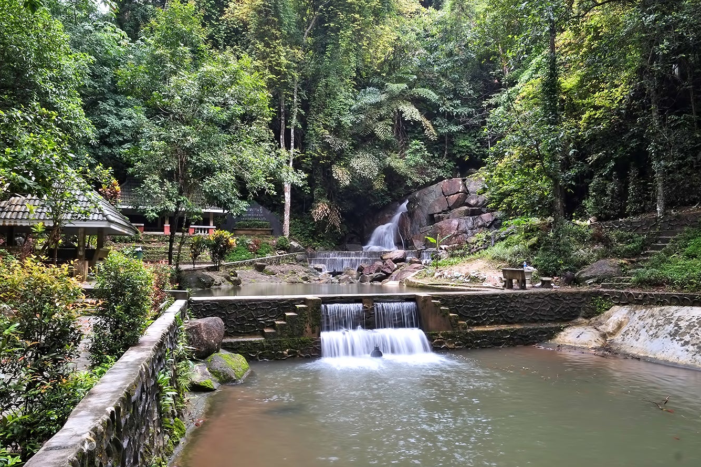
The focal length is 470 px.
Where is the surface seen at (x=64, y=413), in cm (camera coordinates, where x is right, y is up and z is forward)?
(-175, -110, 305)

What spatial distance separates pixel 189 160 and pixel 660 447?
12.4m

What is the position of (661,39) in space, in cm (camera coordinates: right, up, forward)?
(810, 506, 1176)

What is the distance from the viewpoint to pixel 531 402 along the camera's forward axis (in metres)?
6.30

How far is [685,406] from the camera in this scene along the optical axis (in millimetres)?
5974

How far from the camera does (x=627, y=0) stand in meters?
12.6

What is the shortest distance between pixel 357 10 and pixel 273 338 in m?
21.0

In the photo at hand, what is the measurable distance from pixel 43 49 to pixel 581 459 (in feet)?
53.4

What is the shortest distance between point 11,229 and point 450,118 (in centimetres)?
2311

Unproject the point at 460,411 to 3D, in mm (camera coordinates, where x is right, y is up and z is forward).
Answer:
(1406, -2259, 6051)

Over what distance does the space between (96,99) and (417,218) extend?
1655 centimetres

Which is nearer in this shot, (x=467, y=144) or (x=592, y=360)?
(x=592, y=360)

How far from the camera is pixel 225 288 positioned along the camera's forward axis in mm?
16094

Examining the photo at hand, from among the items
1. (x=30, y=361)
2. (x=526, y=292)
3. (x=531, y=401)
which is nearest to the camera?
(x=30, y=361)

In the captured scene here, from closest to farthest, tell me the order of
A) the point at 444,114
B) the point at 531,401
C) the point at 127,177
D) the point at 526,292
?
the point at 531,401 < the point at 526,292 < the point at 127,177 < the point at 444,114

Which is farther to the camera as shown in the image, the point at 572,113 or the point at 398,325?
the point at 572,113

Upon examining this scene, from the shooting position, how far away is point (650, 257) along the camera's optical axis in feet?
37.1

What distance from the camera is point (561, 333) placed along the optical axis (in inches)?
396

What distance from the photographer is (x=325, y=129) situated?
26238 mm

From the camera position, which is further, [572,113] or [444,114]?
[444,114]

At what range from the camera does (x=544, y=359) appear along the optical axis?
8.74 meters

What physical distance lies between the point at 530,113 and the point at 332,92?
1507cm

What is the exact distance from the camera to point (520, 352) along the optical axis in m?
9.37
